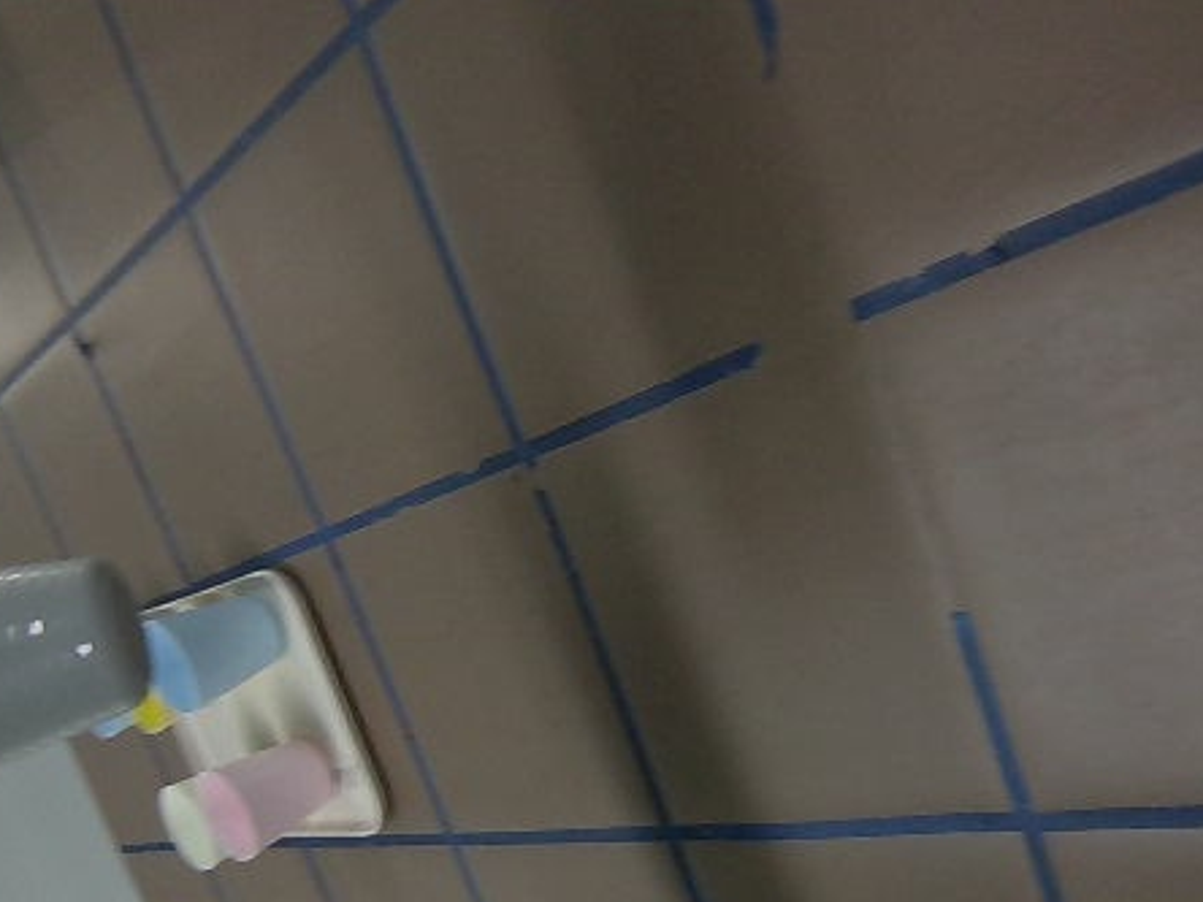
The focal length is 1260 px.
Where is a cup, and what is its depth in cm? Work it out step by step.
Location: (209, 648)
Opposite edges: (206, 605), (227, 692)
Apparent span = √((227 - 206)² + (692 - 605)²) = 89 px
Actual span ≈ 6.7 cm
Distance from the camera = focal length × actual span / apparent span = 1260 × 6.7 / 89 = 94.9 cm
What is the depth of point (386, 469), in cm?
80.5
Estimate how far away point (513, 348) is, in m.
0.679
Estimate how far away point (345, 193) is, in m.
0.726
